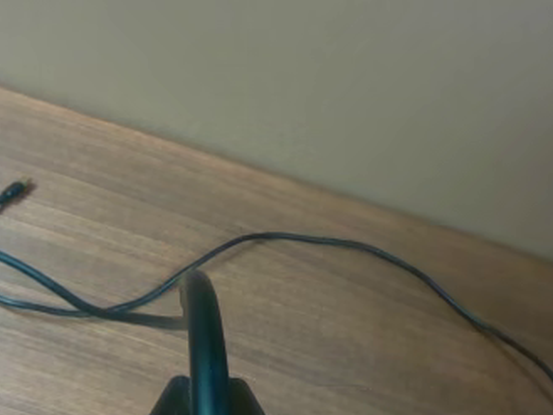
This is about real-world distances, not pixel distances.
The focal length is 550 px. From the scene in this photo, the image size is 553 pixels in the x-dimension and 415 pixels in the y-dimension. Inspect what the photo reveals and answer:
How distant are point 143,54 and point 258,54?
0.118m

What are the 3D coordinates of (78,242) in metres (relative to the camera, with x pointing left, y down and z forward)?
(0.191, 0.034, 0.506)

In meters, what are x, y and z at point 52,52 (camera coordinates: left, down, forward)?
(0.238, -0.165, 0.555)

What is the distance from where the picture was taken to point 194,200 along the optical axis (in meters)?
0.582

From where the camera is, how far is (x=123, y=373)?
44.6cm

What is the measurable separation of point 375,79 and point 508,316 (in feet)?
0.981

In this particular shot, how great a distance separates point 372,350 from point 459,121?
241mm

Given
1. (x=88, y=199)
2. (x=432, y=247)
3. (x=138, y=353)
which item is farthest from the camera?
(x=432, y=247)

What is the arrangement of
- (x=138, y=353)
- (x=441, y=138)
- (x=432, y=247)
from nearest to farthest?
(x=138, y=353)
(x=441, y=138)
(x=432, y=247)

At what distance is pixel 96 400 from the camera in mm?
425

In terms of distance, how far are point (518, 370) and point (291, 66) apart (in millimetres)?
382

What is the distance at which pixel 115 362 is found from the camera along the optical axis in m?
0.449

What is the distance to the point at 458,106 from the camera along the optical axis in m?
0.551

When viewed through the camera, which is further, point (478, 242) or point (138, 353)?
point (478, 242)

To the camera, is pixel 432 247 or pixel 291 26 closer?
pixel 291 26

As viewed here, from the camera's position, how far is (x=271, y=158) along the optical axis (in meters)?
0.633

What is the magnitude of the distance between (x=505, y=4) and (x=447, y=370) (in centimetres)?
33.9

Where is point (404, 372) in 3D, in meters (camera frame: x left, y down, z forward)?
(-0.120, 0.157, 0.538)

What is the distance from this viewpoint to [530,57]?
0.505m

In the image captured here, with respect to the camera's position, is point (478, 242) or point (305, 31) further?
point (478, 242)

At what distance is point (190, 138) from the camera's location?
62.5 centimetres

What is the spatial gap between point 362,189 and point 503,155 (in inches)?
5.93

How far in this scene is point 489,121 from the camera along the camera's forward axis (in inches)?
22.09
